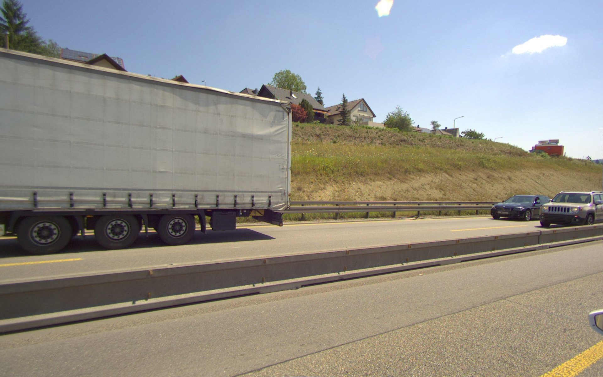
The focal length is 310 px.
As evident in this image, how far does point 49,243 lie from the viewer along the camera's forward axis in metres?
7.31

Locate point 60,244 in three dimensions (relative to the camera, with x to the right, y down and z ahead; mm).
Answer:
(-5467, 1162, 6952)

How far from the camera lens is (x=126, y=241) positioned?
24.9 ft

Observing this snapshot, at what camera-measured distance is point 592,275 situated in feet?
18.4

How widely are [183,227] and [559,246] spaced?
11083 mm

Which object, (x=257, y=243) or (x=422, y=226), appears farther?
(x=422, y=226)

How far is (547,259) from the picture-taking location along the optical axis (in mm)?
6878

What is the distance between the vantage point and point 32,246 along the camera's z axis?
6.92m

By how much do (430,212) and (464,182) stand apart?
49.5 ft

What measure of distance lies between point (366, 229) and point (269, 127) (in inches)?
197

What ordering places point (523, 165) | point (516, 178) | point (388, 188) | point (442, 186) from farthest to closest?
point (523, 165) > point (516, 178) > point (442, 186) > point (388, 188)

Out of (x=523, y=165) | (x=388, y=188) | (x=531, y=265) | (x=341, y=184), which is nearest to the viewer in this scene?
(x=531, y=265)

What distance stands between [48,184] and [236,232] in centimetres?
489

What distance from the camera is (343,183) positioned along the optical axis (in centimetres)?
2228

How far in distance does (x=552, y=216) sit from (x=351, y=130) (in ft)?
111

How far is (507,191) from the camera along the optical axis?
32863 millimetres

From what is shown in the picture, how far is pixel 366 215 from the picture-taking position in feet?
52.4

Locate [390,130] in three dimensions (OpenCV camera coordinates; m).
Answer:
(14.27, -9.59, 50.89)

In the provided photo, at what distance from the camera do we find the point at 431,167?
31.5m

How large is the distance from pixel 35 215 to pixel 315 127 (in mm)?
39880

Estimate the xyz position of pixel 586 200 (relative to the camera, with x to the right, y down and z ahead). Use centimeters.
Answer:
(1295, 44, 1415)

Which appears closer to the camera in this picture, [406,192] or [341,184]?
[341,184]
